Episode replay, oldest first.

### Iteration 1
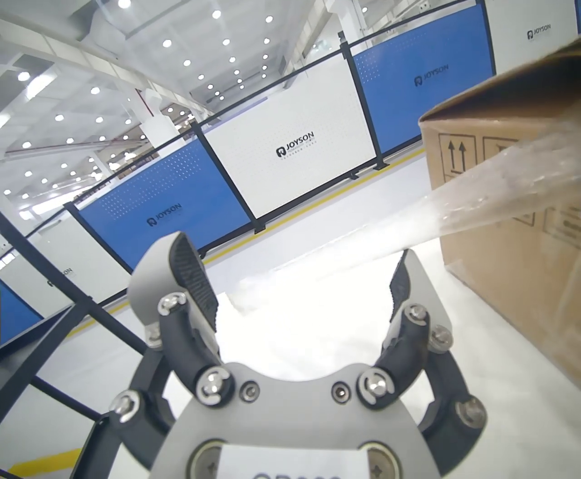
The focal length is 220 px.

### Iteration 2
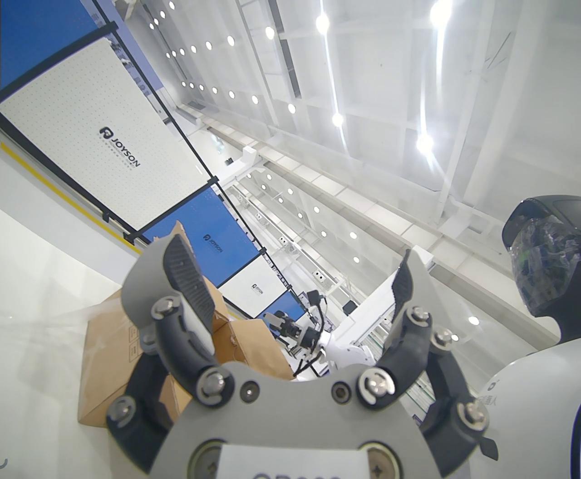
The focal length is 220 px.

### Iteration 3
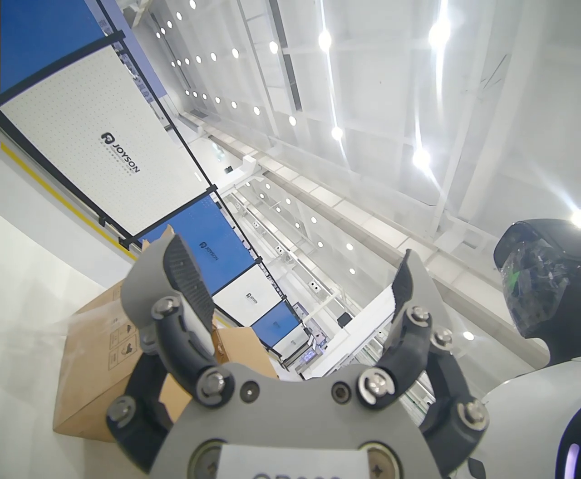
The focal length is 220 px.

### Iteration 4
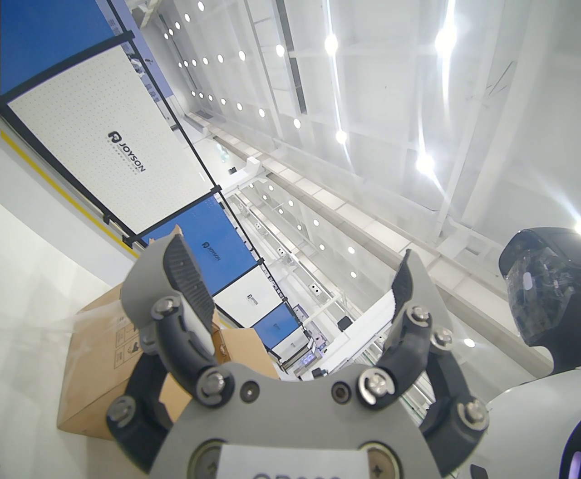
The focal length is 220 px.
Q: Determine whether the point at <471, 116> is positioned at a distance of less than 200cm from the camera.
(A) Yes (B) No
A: (B)
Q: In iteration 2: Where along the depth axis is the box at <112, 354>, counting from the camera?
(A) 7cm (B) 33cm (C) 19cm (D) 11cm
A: (B)
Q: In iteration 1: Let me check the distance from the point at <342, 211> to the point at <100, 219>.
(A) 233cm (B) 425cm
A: (A)
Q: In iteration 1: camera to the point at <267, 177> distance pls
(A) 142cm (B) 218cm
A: (B)
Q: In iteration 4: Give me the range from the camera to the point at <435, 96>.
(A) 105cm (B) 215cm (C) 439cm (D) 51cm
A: (C)
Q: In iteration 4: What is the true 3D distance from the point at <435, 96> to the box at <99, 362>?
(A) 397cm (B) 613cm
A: (B)
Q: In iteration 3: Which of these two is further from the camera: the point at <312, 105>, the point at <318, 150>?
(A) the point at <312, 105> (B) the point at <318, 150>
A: (B)
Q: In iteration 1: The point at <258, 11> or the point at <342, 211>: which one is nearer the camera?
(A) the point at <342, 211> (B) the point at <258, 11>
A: (A)
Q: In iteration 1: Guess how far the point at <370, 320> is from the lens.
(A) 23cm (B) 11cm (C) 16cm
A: (A)
